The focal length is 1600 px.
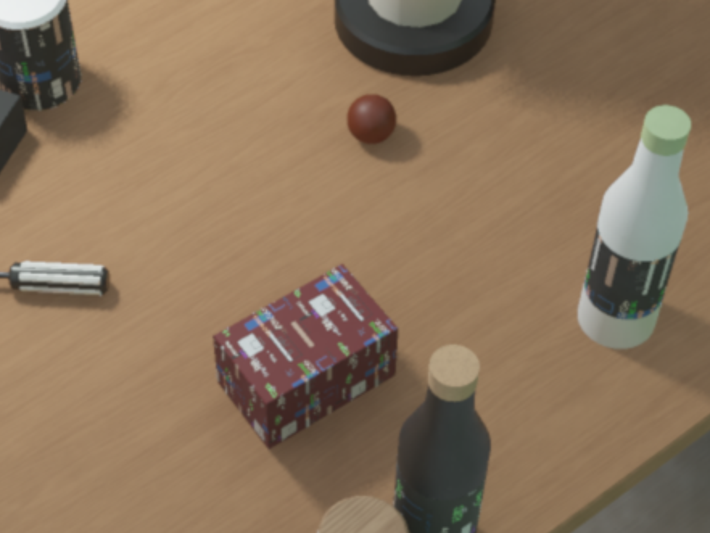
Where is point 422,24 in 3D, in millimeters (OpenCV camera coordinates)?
(59, -212, 1410)

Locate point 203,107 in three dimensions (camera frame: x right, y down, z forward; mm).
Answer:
(-133, -140, 1399)

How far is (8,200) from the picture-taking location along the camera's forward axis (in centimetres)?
133.5

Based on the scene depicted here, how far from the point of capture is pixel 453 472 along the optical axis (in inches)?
40.34

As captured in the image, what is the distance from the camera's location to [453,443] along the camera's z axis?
101.1cm

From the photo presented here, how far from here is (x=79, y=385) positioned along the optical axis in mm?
1228

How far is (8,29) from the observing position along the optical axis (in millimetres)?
1308

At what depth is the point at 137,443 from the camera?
1.20 meters

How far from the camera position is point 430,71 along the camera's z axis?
141.5cm

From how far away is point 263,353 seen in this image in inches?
46.06

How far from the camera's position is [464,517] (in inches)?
42.41
